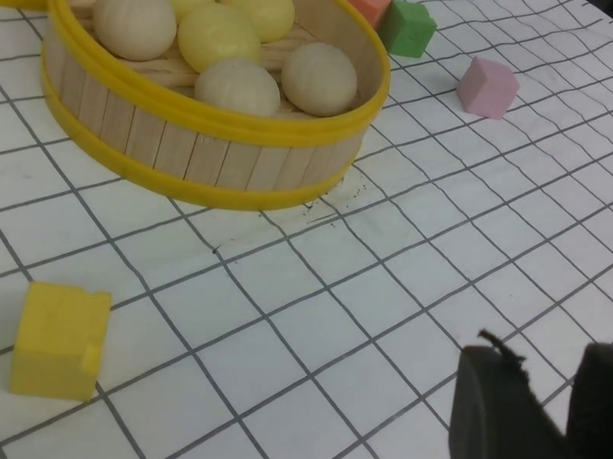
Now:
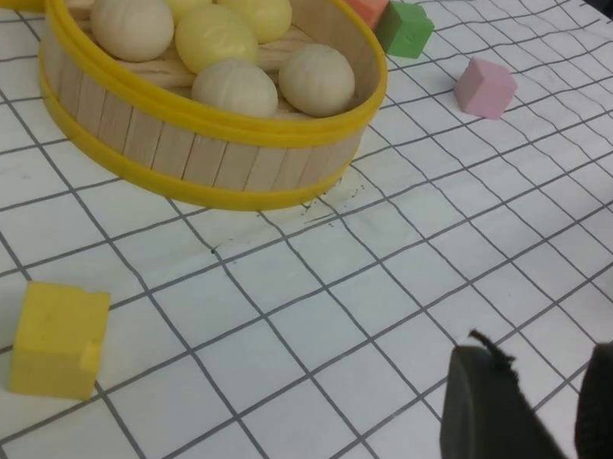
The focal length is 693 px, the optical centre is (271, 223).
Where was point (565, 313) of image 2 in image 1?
[567, 314]
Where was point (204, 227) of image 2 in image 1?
[206, 227]
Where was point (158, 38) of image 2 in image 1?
[161, 36]
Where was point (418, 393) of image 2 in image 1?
[420, 394]
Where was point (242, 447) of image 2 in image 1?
[243, 449]
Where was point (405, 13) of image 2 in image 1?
[408, 12]
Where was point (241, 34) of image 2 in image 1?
[243, 34]
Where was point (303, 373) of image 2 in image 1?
[304, 374]
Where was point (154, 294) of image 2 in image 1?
[155, 295]
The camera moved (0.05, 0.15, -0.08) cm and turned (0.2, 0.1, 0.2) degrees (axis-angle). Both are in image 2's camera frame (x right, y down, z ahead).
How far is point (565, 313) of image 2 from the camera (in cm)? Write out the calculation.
In image 1: (567, 314)
Lens distortion: small
With the camera's turn undone = (567, 314) rotated by (-0.2, -0.1, -0.2) degrees = (566, 315)
Shift in y = 315 - 313 = 2 px, too small to triangulate
Depth: about 44.7 cm
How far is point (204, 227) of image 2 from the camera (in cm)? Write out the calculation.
In image 1: (206, 227)
Lens distortion: small
With the camera's turn undone = (206, 227) rotated by (-0.2, -0.1, -0.2) degrees = (205, 230)
Shift in y = 230 - 227 = 3 px, too small to triangulate
Depth: about 39.5 cm
